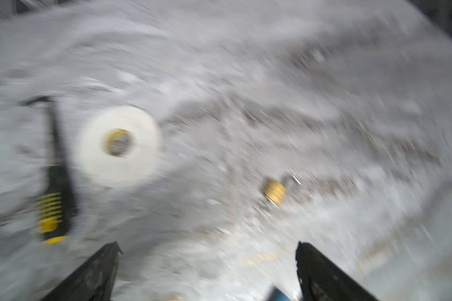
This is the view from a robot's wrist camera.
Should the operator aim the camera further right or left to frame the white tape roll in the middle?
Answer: left
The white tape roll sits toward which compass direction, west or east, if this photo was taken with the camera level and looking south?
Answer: east
